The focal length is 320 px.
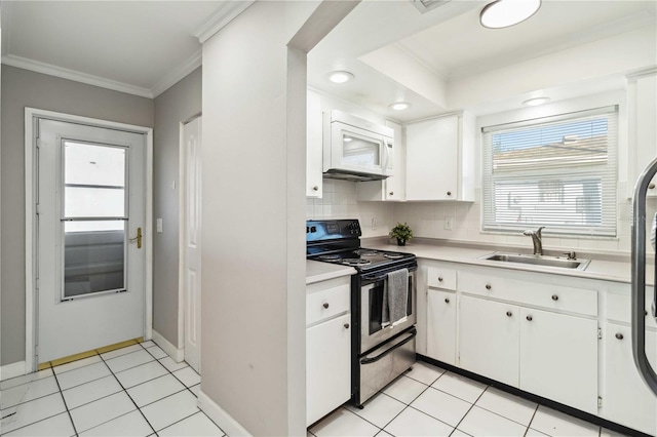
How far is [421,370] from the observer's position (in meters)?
2.50

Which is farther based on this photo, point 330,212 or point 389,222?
point 389,222

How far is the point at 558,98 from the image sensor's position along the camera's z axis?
2.46 metres

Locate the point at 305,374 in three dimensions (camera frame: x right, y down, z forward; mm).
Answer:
(-112, 760, 1538)

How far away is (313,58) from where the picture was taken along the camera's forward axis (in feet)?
6.25

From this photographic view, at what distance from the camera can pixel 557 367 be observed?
1957 millimetres

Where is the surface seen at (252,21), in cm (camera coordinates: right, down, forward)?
(-40, -103, 165)

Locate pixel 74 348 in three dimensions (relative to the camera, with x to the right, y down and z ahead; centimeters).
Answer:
(-216, 110, 269)

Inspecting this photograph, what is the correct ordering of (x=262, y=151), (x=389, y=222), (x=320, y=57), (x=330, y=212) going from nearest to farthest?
(x=262, y=151)
(x=320, y=57)
(x=330, y=212)
(x=389, y=222)

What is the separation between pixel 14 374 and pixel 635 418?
4.08 m

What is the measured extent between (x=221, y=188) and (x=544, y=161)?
257 cm

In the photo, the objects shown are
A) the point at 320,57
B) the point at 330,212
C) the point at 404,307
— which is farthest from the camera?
the point at 330,212

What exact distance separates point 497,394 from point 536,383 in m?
0.27

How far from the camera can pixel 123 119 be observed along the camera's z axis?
2.90 m

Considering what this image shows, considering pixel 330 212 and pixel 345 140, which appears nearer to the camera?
pixel 345 140

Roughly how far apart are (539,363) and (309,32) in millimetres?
2344

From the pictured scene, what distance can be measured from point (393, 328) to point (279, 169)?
1478mm

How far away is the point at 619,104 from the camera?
2277 mm

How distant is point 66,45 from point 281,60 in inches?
71.5

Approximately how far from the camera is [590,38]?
2.04 meters

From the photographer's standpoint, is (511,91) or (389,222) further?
(389,222)

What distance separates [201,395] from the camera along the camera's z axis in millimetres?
2039

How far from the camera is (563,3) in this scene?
1.78m
